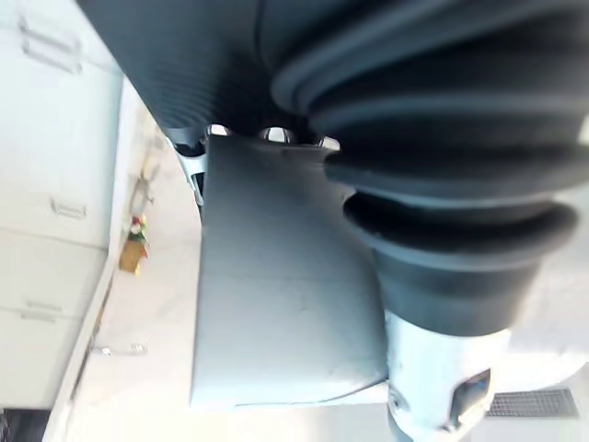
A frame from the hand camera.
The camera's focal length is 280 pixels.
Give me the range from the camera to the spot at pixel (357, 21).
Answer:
4.7 cm or so.
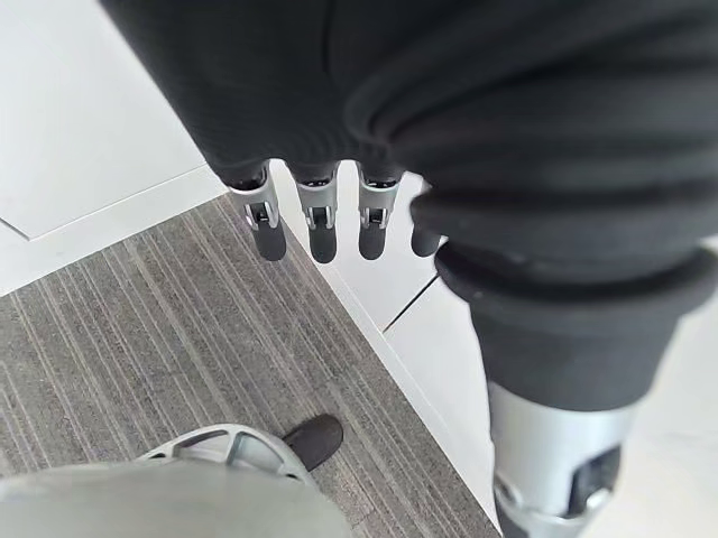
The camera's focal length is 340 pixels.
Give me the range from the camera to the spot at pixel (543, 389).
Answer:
6.1 cm or so.
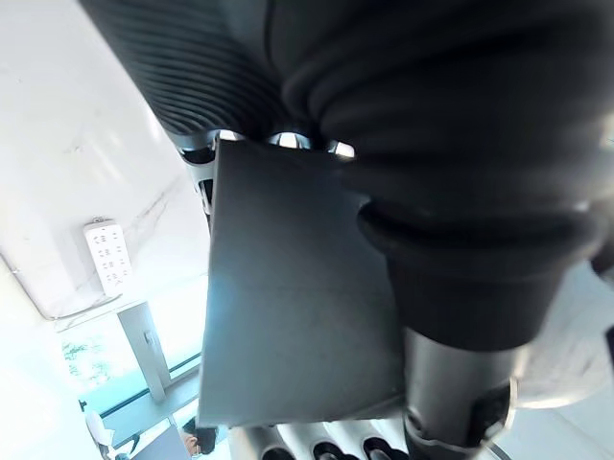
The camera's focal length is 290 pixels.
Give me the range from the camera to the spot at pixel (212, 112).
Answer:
8.0 cm or so.
